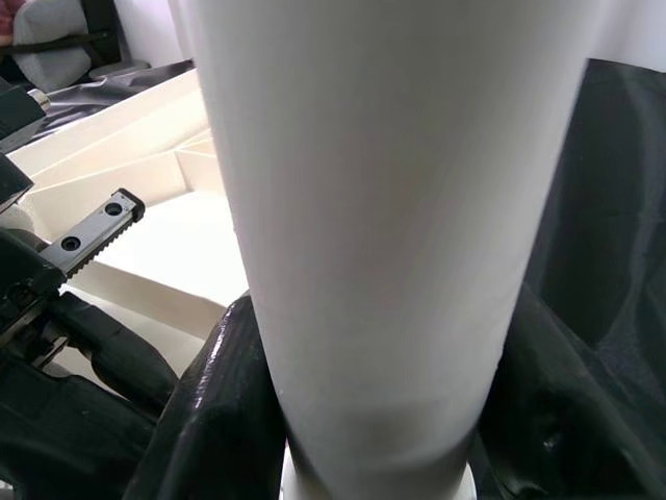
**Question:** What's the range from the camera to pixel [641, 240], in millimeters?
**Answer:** 269

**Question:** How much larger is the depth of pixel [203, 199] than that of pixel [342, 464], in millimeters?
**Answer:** 249

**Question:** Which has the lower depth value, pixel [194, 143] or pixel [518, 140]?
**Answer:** pixel [518, 140]

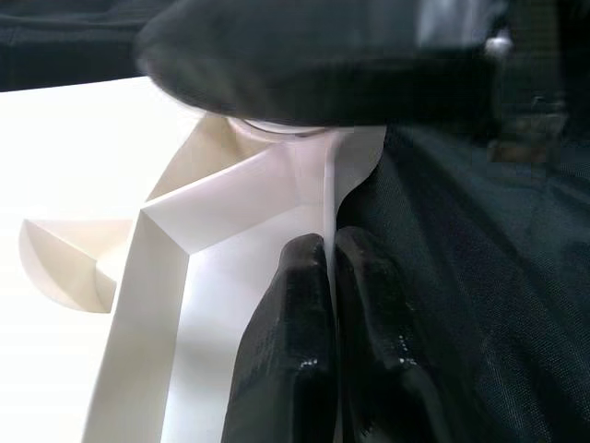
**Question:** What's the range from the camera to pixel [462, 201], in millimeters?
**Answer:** 127

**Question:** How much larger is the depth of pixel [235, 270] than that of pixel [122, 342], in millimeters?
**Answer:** 35

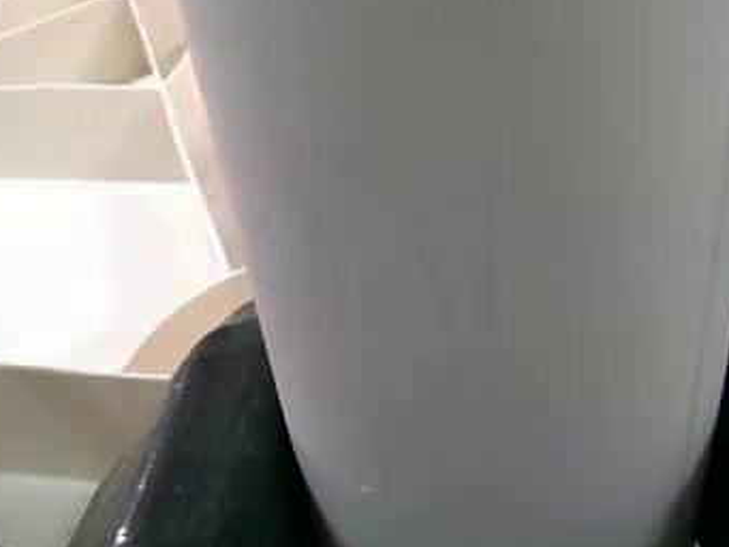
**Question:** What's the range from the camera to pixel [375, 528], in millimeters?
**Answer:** 63

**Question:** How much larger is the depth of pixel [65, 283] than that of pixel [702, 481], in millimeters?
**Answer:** 161

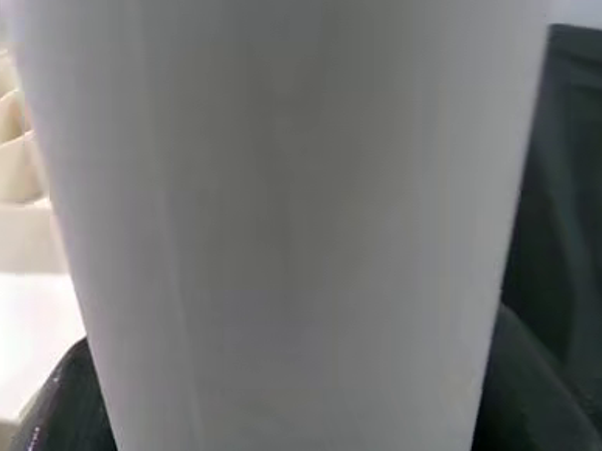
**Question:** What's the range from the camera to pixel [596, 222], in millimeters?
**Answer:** 298

